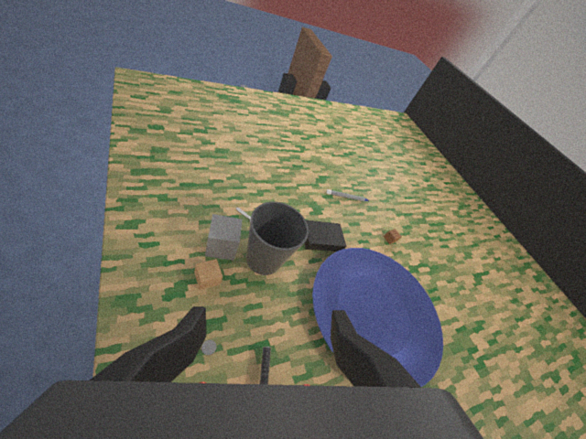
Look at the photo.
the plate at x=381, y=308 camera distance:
48.6 cm
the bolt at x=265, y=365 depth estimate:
36.0 cm
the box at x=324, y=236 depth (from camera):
52.3 cm
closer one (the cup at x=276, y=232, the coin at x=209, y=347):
The coin
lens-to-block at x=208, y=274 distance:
39.9 cm
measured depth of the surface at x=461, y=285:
59.3 cm
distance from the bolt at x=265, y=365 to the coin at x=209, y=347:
7.6 cm
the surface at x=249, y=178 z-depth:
58.5 cm
